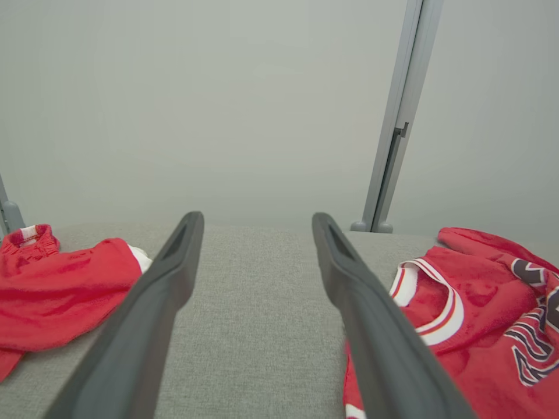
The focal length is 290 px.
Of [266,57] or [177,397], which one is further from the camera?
[266,57]

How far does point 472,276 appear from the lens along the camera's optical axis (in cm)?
32.0

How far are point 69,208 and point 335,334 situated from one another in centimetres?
78.9

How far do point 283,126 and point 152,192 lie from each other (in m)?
0.373

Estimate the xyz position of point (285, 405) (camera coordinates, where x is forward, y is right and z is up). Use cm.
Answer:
(21.2, 0.4, -14.5)

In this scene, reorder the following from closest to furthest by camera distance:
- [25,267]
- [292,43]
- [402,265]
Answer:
1. [25,267]
2. [402,265]
3. [292,43]

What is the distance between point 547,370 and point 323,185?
1.780ft

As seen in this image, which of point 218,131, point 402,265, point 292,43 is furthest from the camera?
point 218,131

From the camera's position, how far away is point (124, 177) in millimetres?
703

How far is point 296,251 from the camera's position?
39.9 cm

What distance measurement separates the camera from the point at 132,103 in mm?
626

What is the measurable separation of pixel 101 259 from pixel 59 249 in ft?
0.523

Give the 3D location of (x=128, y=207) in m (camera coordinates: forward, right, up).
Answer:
(0.740, -0.401, 0.005)

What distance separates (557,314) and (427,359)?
285 mm

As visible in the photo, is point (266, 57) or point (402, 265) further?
point (266, 57)

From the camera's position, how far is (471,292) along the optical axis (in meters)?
0.298

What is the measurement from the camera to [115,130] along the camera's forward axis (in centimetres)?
65.2

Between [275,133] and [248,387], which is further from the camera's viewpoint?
[275,133]

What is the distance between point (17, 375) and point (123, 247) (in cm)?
13.6

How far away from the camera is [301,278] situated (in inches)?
13.40

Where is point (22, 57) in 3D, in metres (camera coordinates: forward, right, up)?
(0.576, -0.570, 0.339)

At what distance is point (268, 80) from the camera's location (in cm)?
61.2

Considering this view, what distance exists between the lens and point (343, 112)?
64.4 centimetres
